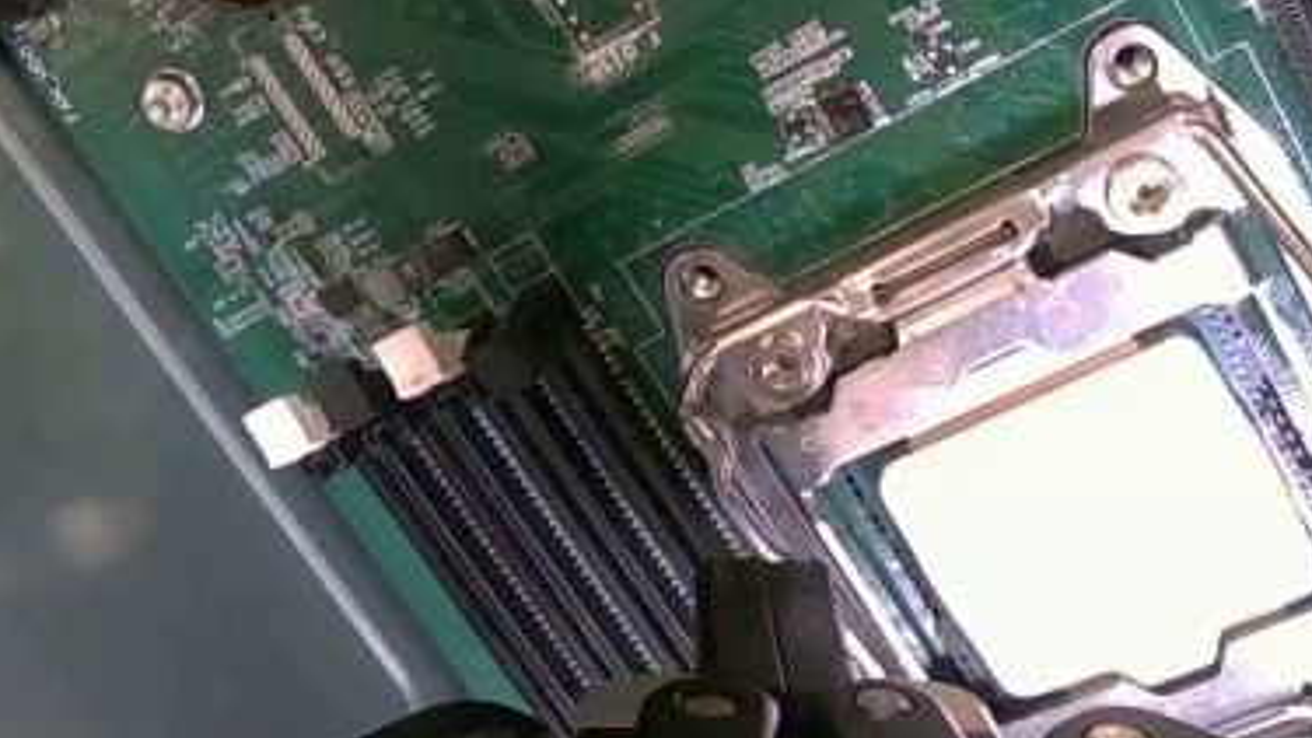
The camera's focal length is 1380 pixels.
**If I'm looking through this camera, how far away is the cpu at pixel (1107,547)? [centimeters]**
16.4 centimeters.

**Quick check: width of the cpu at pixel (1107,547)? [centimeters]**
4.2 centimeters.

